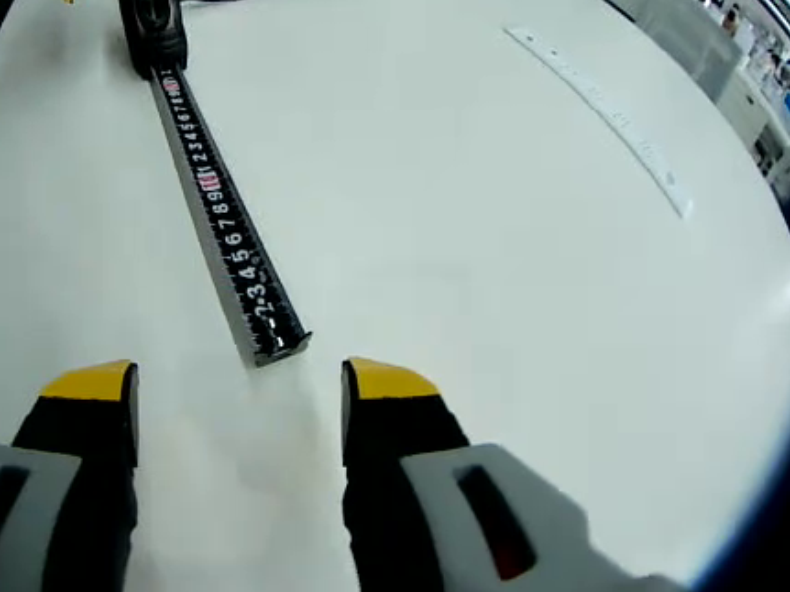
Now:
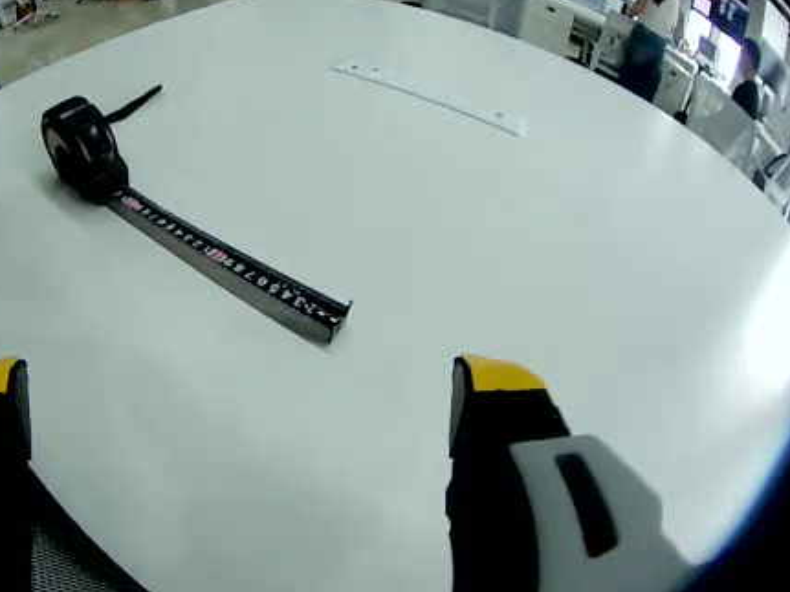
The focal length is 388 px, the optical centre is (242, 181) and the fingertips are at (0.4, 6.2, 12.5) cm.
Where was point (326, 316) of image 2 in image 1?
[275, 331]
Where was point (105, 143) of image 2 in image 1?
[160, 12]
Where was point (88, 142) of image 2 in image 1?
[140, 3]
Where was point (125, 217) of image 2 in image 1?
[156, 99]
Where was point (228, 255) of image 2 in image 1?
[221, 187]
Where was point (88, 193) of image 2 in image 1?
[137, 62]
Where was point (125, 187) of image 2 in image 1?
[177, 69]
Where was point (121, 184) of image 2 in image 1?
[174, 63]
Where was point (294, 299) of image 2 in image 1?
[252, 284]
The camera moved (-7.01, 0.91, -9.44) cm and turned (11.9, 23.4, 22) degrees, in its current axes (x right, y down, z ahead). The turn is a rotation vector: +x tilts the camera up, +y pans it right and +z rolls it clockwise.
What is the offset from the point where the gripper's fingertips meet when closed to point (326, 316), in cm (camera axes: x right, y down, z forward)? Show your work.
Same point in image 1: (275, 331)
Lens distortion: small
Corrected for the turn = (275, 331) rotated by (-11.9, -23.4, -22) degrees = (190, 441)
Disparity in x = 190 - 326 = -136 px
Pixels from centre = 190 - 242 = -52 px
Depth = (focal length · move right - pixels from centre · move ahead) / disparity = (388 · (-7.01) - (-52) · (-9.44)) / (-136) = (-2719.88 - 490.88) / (-136) = -3210.76 / (-136) = 23.6 cm
Right of the camera ≈ 5.5 cm
Down from the camera ≈ 8.7 cm
From the fingertips = (right, down, depth) - fingertips = (5.5, 8.7, 23.6) - (0.4, 6.2, 12.5) = (5.1, 2.5, 11.1) cm
Is that point where the fingertips would close? no
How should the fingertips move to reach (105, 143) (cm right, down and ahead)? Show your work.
Same point in image 1: (160, 12)
Lens distortion: noticeable, but triangulation still works here
Corrected for the turn = (160, 12) rotated by (-11.9, -23.4, -22) degrees = (-74, 156)
Disparity in x = -74 - 105 = -179 px
Pixels from centre = -74 - 242 = -316 px
Depth = (focal length · move right - pixels from centre · move ahead) / disparity = (388 · (-7.01) - (-316) · (-9.44)) / (-179) = (-2719.88 - 2983.04) / (-179) = -5702.92 / (-179) = 31.9 cm
Right of the camera ≈ -11.8 cm
Down from the camera ≈ -3.2 cm
From the fingertips = (right, down, depth) - fingertips = (-11.8, -3.2, 31.9) - (0.4, 6.2, 12.5) = (-12.2, -9.4, 19.4) cm
Is that point where the fingertips would close? no
